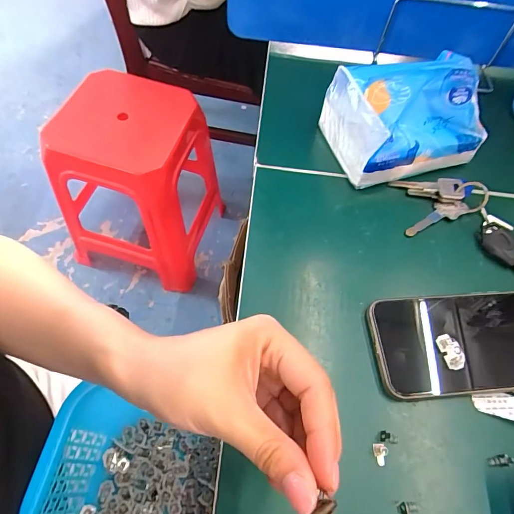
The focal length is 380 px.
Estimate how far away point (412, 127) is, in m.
0.325
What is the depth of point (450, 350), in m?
0.288
